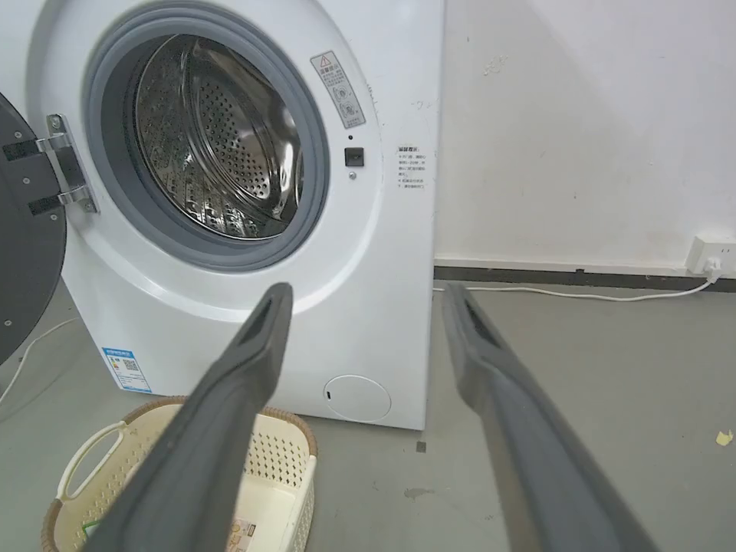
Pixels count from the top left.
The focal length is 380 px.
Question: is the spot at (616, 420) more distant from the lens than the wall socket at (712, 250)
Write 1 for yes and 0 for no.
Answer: 0

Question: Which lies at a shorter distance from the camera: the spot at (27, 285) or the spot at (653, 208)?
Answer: The spot at (27, 285)

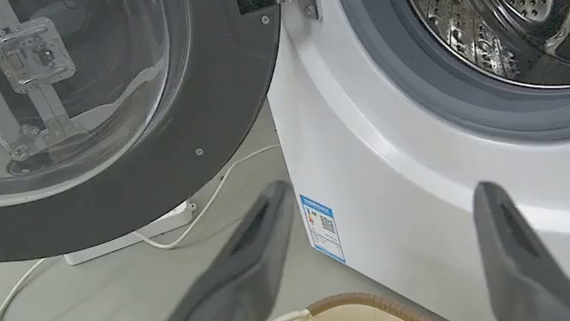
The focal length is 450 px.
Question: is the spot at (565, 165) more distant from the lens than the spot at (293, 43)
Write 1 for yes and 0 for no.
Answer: 0

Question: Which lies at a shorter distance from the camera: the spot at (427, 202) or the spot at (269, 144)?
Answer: The spot at (427, 202)

